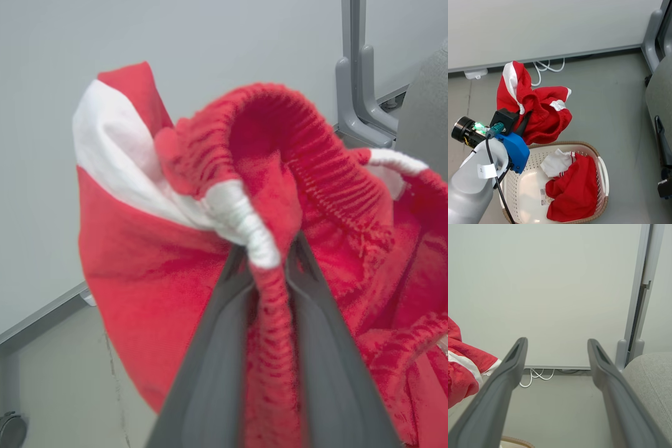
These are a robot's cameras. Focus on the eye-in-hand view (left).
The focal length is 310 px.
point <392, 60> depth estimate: 72 centimeters
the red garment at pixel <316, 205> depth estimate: 9 centimeters
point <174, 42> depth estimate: 49 centimeters
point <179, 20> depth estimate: 48 centimeters
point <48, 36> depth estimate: 43 centimeters
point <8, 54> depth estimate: 43 centimeters
